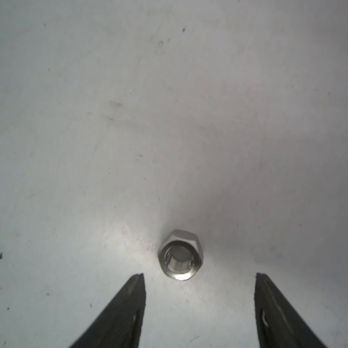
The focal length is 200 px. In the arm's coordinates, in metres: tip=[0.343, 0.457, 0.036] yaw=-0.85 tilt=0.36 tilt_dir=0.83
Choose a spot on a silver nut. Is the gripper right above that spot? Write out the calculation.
Silver nut: pixel (180, 256)
Spot straight below the gripper: (204, 269)
Error right in the image ≈ -0.013 m
Error up in the image ≈ 0.008 m
Image right, in the arm's axes = (cos(yaw), sin(yaw)) = (cos(-0.85), sin(-0.85)) = (0.660, -0.751)
Image up, in the arm's axes = (-sin(yaw), cos(yaw)) = (0.751, 0.660)
Move = error right · image right + error up · image up = -0.013 · (0.660, -0.751) + 0.008 · (0.751, 0.660) = (-0.003, 0.015) m
New position = tip + move = (0.343, 0.457) + (-0.003, 0.015) = (0.340, 0.472) m
Length of the move = √((-0.003)² + 0.015²) = 0.015 m
Lined up (within 0.02 m)? 0.015 < 0.02, so yes
